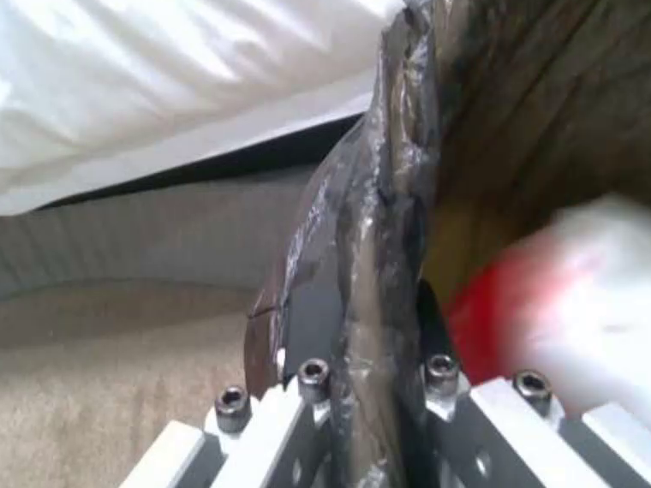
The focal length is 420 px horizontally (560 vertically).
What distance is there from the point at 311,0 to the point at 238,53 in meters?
0.082

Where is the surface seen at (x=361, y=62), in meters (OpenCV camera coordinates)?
(0.036, -0.138, 0.433)

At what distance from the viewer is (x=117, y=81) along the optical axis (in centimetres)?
41.9

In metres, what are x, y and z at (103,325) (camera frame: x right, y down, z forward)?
(-0.376, 0.104, 0.700)

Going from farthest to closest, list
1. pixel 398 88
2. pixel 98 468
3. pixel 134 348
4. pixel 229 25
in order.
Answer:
pixel 134 348 → pixel 98 468 → pixel 229 25 → pixel 398 88

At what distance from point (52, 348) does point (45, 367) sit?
0.030m

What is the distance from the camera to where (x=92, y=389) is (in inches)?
24.66

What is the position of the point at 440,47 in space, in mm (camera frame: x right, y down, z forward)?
(36, -46, 134)

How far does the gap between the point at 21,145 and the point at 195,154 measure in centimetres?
18.3

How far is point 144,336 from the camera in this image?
0.671m

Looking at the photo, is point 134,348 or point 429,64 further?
point 134,348

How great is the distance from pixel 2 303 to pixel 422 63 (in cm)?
90.8

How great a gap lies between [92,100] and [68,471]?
0.374m

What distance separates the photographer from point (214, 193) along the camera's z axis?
0.589m

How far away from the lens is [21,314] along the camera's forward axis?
0.742 metres

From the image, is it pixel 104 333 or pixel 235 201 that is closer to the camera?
pixel 235 201

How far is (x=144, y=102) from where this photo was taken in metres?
0.429

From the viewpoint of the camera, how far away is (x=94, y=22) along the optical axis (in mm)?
400

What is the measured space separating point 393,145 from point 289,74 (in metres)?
0.338

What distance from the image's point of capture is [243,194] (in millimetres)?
578

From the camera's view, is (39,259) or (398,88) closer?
(398,88)

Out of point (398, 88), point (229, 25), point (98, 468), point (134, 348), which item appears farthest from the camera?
point (134, 348)

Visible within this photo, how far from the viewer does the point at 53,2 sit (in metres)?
0.391
